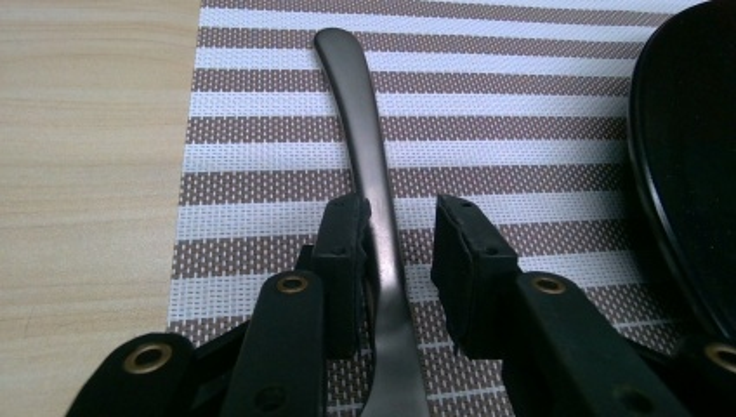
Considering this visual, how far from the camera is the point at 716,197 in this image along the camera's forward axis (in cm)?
12.6

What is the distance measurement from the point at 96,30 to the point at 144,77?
0.031 meters

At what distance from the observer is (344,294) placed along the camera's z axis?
71 millimetres

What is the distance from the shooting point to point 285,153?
125 mm

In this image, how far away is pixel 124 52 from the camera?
0.449ft

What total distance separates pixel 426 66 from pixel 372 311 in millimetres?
100

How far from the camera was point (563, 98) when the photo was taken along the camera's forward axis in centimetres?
15.3

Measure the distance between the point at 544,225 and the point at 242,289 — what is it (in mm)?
97

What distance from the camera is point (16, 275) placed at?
9.9 cm

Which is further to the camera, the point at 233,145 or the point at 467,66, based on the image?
the point at 467,66

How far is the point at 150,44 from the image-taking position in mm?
140

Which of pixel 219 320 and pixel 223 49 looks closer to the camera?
pixel 219 320

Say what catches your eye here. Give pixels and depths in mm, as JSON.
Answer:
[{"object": "dark utensil", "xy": [370, 148], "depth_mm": 125}, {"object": "black plate", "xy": [693, 155], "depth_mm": 131}, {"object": "striped placemat", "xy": [261, 174], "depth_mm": 121}]

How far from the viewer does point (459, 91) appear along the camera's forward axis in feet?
0.484

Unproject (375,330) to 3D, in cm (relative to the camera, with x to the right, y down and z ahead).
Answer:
(0.2, 3.3, 10.1)

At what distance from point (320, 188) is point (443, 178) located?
42 millimetres

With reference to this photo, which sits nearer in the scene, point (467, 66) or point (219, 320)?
point (219, 320)

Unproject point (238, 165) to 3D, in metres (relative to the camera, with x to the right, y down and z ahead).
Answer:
(-0.042, -0.014, 0.121)
